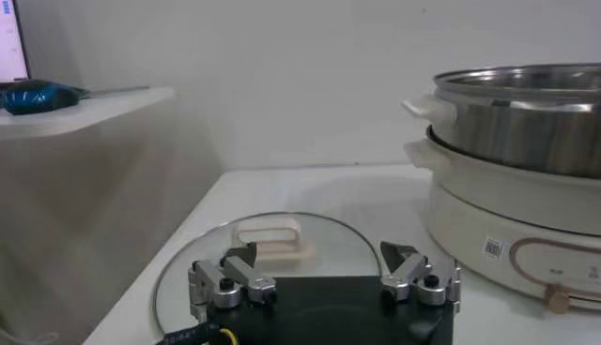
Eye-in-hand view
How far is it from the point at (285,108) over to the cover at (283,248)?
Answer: 41.6 cm
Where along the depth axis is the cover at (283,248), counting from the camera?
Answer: 39.2 cm
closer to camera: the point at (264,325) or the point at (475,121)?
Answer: the point at (264,325)
